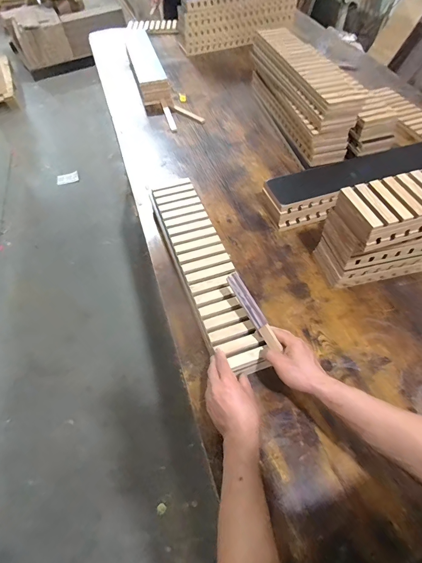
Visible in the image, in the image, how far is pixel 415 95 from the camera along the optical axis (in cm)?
130.2

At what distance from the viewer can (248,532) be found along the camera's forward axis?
36.3cm

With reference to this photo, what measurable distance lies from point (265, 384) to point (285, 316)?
0.17 meters

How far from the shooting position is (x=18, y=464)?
1.50 metres

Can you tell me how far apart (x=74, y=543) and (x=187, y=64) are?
206.1 cm

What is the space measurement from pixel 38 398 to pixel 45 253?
990mm

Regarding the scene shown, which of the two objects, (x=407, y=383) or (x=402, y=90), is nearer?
(x=407, y=383)

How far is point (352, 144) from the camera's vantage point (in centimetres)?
101.6

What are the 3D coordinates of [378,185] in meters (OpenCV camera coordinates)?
(0.329, -0.189, 0.625)

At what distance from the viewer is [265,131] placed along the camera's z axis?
1.18 meters

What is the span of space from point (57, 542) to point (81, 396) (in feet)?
1.77

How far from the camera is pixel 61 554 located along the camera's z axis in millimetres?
1129

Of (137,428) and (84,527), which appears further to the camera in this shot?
(137,428)

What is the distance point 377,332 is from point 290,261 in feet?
0.86

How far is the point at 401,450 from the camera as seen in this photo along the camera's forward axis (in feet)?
1.32

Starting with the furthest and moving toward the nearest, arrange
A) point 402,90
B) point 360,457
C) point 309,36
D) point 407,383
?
point 309,36
point 402,90
point 407,383
point 360,457

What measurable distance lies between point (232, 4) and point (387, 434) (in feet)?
6.07

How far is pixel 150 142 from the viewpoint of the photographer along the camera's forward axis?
115.7cm

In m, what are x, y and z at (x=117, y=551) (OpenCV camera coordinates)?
(-0.339, 0.979, 1.154)

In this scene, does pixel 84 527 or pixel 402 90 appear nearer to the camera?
pixel 84 527

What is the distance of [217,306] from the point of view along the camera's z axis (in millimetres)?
668

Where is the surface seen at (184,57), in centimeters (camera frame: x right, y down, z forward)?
(-13.1, -111.6, 158.4)

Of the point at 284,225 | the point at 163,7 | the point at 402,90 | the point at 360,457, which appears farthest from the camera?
the point at 163,7
